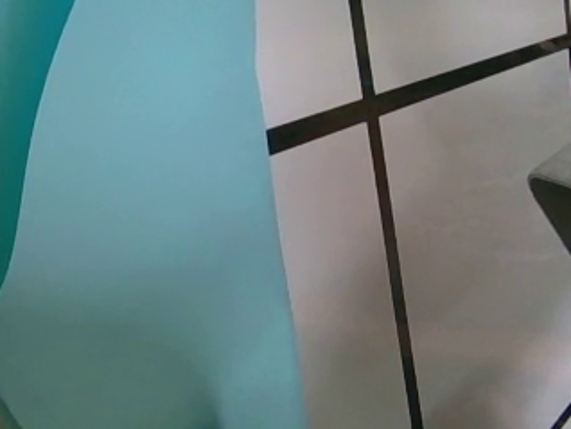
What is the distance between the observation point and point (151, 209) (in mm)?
91

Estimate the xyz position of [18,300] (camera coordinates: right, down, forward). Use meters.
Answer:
(-0.030, 0.010, 0.077)

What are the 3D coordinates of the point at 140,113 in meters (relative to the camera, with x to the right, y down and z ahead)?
(-0.019, -0.013, 0.090)

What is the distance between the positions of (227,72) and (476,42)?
7.9 cm

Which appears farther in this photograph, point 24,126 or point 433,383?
point 433,383

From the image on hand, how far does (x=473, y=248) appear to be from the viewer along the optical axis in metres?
0.16

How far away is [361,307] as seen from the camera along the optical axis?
12.8 centimetres

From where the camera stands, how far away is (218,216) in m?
0.10

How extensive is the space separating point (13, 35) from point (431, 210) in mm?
94

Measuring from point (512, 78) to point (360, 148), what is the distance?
2.60 inches

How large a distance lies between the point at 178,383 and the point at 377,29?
7.3 cm

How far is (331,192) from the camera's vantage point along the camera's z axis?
12.1cm

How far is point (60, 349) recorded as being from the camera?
8.1 cm

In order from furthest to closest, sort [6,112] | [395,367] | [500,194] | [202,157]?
[500,194] > [395,367] > [202,157] > [6,112]

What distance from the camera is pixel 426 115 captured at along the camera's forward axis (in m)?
0.14

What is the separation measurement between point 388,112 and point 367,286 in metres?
0.03

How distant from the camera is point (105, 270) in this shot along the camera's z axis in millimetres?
86

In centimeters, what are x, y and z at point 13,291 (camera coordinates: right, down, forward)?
(-3.0, 0.9, 7.6)

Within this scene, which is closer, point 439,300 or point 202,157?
point 202,157

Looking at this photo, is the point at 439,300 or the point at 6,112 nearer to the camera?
the point at 6,112

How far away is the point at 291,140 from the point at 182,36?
0.086 feet

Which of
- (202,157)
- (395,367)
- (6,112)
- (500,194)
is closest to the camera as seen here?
(6,112)

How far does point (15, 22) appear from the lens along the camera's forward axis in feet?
0.25
